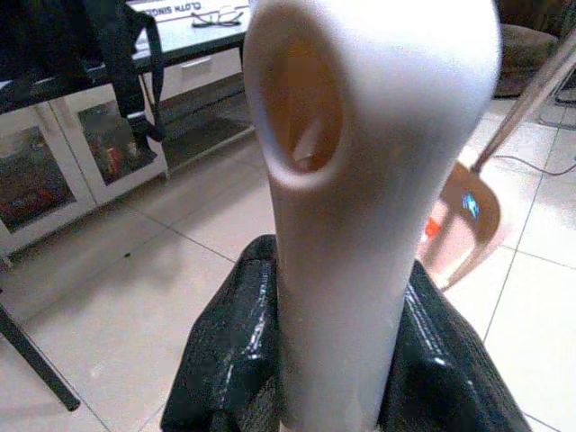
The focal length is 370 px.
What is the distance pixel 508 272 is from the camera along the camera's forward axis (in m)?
0.933

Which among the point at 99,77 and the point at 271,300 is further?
the point at 99,77

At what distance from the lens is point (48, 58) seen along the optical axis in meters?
0.498

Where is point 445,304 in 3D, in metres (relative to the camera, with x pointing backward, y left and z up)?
(-0.061, -0.026, -0.015)

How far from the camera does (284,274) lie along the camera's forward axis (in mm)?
62

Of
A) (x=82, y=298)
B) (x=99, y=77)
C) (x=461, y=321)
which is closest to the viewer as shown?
(x=461, y=321)

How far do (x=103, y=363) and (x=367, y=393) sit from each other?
94.4cm

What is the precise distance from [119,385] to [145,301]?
0.215m

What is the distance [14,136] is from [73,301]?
0.474 metres

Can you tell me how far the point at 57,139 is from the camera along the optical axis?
3.488ft

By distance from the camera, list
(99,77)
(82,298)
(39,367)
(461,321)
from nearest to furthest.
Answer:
(461,321)
(99,77)
(39,367)
(82,298)

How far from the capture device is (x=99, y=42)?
0.493 meters

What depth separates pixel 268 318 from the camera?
0.059 meters

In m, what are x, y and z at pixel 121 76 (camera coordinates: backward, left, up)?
(-0.522, 0.242, 0.201)

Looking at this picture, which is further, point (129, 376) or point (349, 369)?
point (129, 376)

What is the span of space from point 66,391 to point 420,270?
0.933 metres

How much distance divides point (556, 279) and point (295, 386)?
42.42 inches

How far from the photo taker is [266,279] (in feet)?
0.214

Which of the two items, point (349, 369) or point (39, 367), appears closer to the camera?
point (349, 369)

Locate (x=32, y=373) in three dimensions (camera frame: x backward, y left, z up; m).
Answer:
(-0.831, 0.585, -0.356)

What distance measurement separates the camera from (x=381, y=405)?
64 millimetres

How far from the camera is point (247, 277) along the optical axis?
66mm

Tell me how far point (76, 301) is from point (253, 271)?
108.1 cm
